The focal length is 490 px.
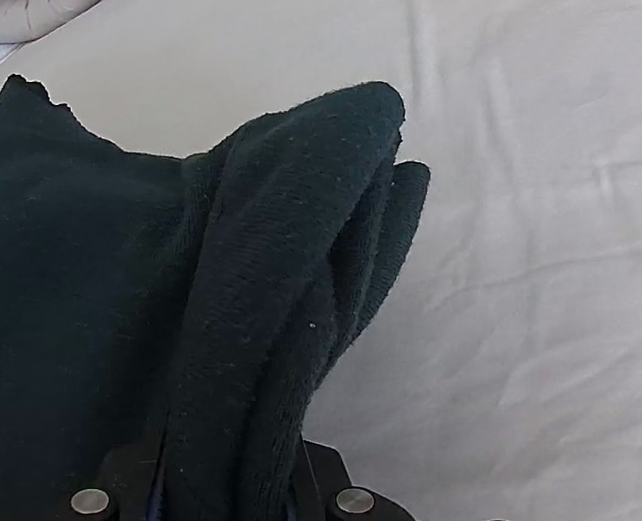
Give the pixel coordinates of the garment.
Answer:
(44, 277)

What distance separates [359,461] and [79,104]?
57.4 cm

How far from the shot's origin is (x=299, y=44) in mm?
485

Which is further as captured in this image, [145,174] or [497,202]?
[497,202]

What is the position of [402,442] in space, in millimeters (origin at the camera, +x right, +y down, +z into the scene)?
(43, 89, 232)

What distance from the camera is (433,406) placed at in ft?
0.783

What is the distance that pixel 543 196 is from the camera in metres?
0.289

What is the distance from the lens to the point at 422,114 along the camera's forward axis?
0.366 meters

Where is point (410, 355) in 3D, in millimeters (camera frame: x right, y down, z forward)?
(50, 51, 259)

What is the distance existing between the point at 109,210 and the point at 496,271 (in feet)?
0.684

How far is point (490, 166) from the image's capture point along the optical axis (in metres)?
0.316

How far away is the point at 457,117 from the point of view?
0.354 m

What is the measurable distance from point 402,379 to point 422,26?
34.9cm

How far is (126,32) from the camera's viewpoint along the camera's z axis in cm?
69.0

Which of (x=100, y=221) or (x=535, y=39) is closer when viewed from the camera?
(x=100, y=221)

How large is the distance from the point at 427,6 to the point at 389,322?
356mm

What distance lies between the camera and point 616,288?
0.239m

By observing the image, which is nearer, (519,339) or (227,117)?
(519,339)
